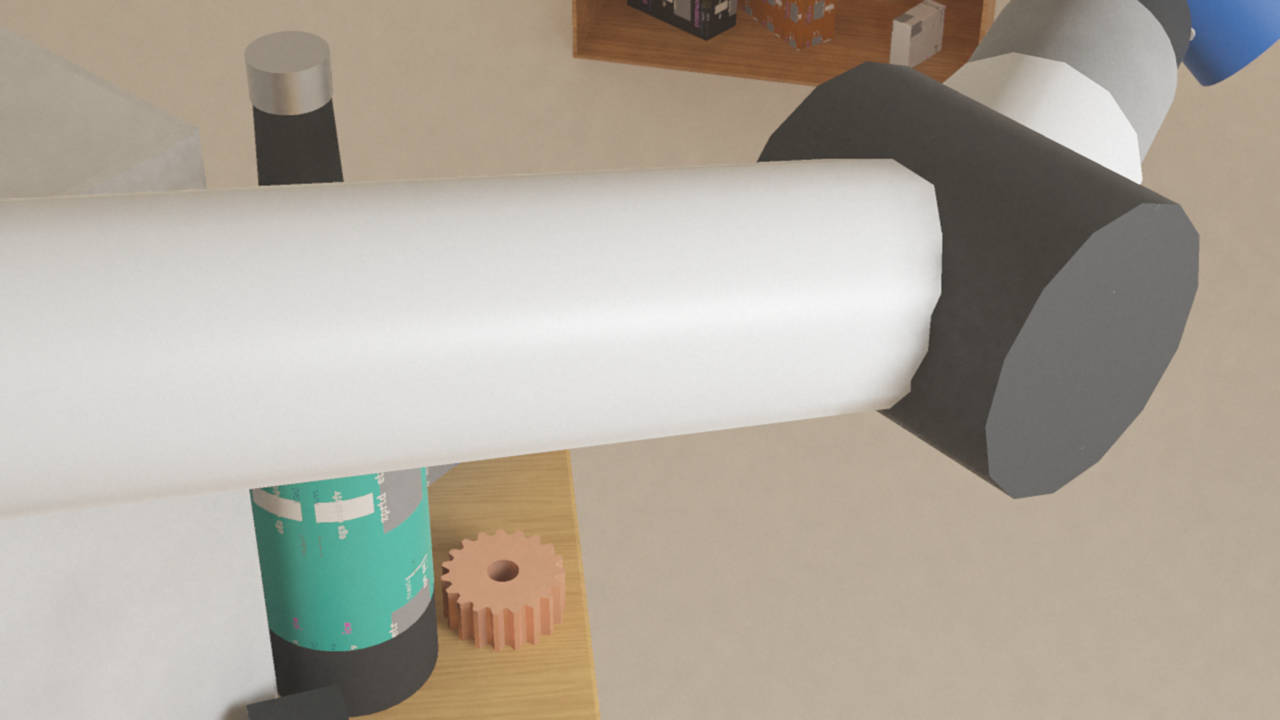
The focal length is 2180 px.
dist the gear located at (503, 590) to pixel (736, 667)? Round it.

roughly 114 cm

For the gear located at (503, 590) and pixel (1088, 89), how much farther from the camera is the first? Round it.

roughly 30 cm

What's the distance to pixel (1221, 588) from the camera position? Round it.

roughly 216 cm

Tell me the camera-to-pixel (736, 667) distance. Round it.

roughly 207 cm

